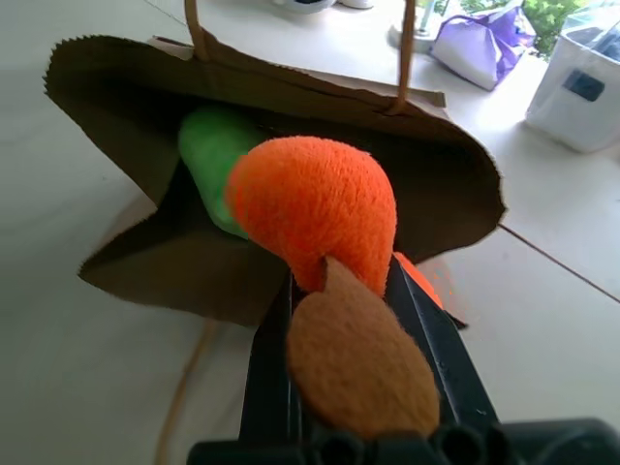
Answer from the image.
* **depth to point (178, 363) (mm):** 201
* **the orange toy near (316, 207) depth estimate (mm):** 72
* **point (595, 63) camera depth (mm):** 341
* **nearest to cam (point (139, 356)|point (513, 440)):** point (513, 440)
* **point (57, 375) distance to camera (mm):** 187
